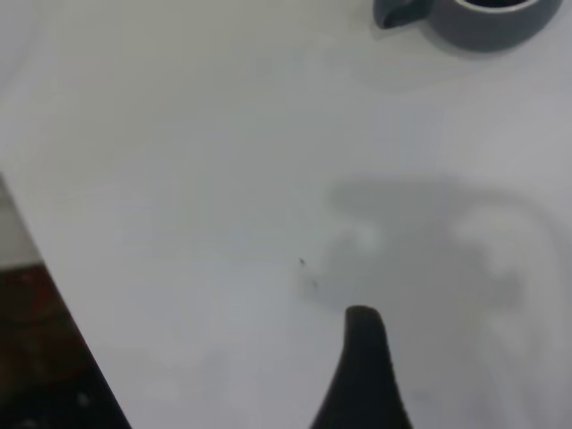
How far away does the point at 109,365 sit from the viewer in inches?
19.97

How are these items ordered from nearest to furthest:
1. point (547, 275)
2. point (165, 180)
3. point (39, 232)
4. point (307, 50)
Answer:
point (547, 275)
point (307, 50)
point (165, 180)
point (39, 232)

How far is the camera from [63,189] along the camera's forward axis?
51.0cm

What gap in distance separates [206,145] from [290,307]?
0.155 meters

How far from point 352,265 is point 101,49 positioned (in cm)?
29.3

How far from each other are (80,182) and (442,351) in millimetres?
347

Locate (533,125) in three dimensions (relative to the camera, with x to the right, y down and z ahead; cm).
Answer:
(17.4, -6.9, 39.8)

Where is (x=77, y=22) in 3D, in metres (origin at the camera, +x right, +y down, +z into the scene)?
(-0.193, -0.179, 0.497)

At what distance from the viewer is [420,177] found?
1.382 ft

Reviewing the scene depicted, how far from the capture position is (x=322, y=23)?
1.434 ft

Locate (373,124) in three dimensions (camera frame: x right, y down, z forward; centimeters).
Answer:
(6.3, -7.6, 42.9)

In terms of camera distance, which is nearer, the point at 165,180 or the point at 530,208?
the point at 530,208

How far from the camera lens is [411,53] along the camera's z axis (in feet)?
1.375

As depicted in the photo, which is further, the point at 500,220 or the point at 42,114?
the point at 42,114

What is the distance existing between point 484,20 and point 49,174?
393 millimetres

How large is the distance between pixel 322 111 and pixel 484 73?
12.4 cm

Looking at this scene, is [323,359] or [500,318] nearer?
[500,318]

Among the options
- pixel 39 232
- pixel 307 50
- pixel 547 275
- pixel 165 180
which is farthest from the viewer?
pixel 39 232

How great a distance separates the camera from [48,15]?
505mm

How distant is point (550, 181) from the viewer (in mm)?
397

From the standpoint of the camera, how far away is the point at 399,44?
0.422 meters

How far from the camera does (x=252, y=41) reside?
0.453 metres

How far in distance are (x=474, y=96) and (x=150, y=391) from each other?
1.215ft
